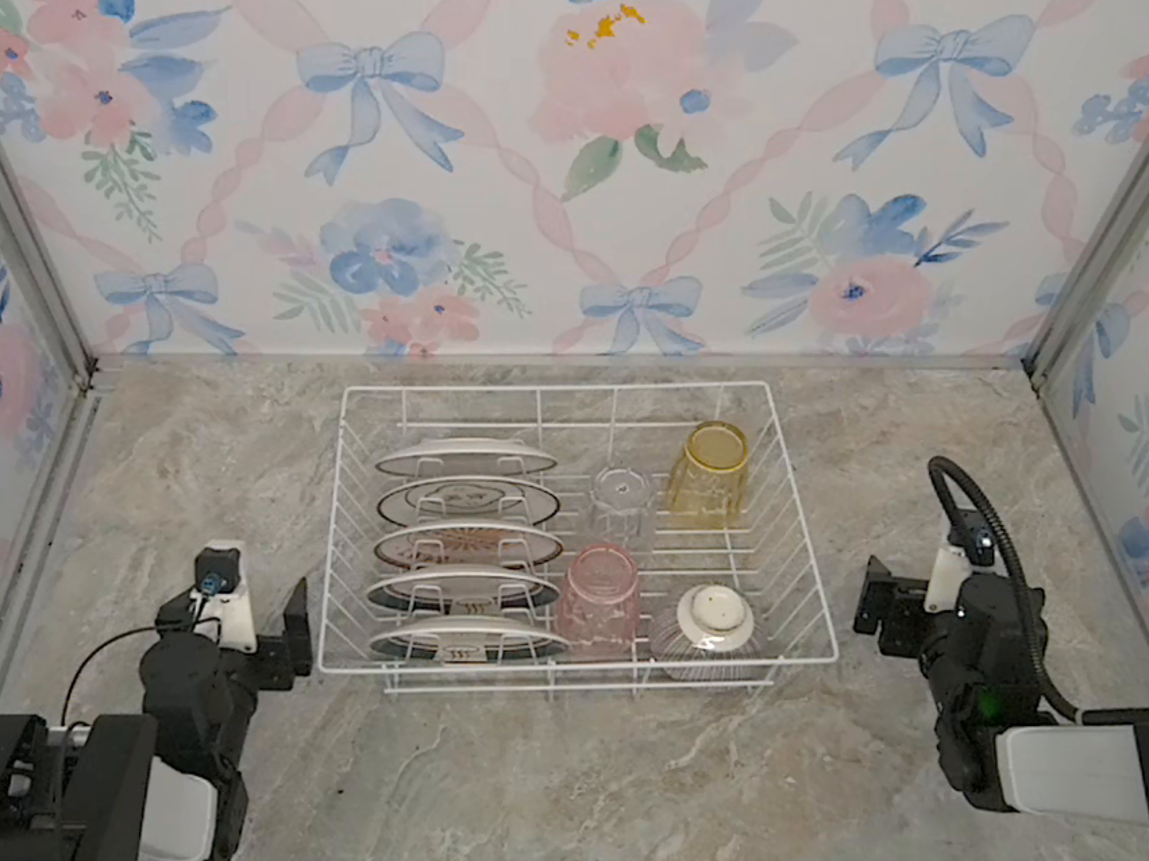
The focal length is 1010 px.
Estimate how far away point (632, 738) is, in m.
0.929
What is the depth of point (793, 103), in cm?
101.1
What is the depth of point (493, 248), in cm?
114.7
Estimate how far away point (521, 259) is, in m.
1.160
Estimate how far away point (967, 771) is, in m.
0.713
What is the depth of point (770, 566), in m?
1.004
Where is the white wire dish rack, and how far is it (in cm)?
(594, 539), 99.1 cm
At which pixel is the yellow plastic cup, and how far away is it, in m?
(705, 490), 1.005 m
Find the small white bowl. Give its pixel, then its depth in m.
(713, 618), 0.922 m
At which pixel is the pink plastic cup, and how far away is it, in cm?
(598, 606), 90.0 cm
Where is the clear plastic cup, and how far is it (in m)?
(619, 495), 0.966 m
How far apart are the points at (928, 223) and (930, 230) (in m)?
0.010
